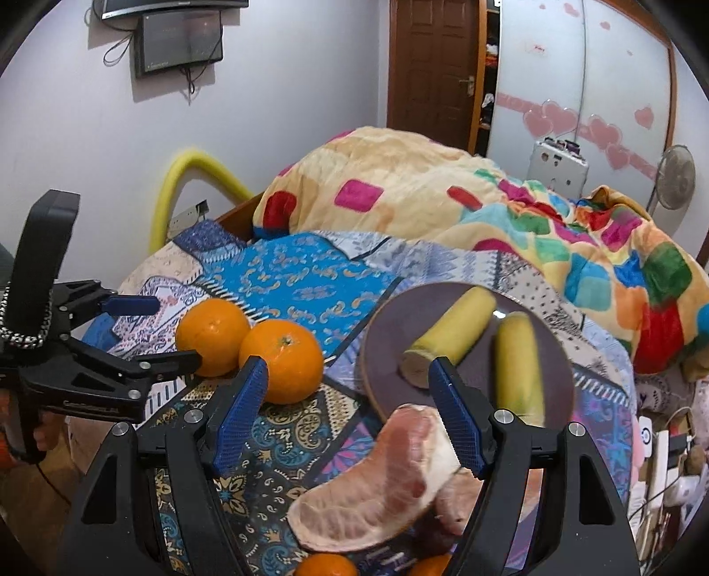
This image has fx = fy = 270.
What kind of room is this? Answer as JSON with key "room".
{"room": "bedroom"}
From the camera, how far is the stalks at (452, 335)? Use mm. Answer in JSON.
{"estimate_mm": 197}
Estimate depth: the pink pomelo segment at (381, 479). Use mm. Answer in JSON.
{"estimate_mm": 123}
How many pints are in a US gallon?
There are 8 US pints in a US gallon.
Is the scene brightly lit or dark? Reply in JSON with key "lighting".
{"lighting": "brightly lit"}
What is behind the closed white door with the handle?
The door with the handle is brown, not white, and what's behind it can't be seen.
